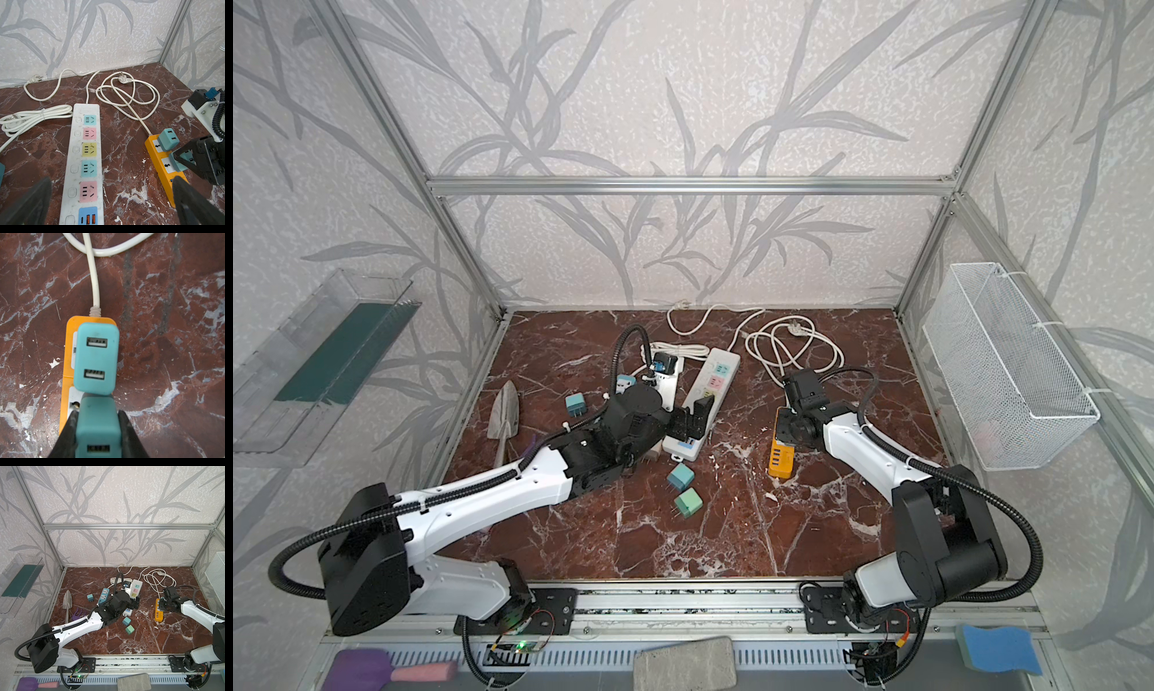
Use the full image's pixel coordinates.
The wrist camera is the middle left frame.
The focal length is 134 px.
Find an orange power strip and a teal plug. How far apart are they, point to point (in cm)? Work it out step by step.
Orange power strip: at (68, 328), depth ≈ 12.9 cm
Teal plug: at (97, 428), depth ≈ 6.9 cm
Difference across the image ≈ 6.0 cm
Depth difference = 12.9 − 6.9 = 6.0 cm
Distance = √(difference across the image² + depth difference²) = √(6.0² + 6.0²) = 8.5 cm
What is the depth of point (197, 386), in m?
0.143
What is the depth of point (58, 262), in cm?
16.3
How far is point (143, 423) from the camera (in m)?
0.149
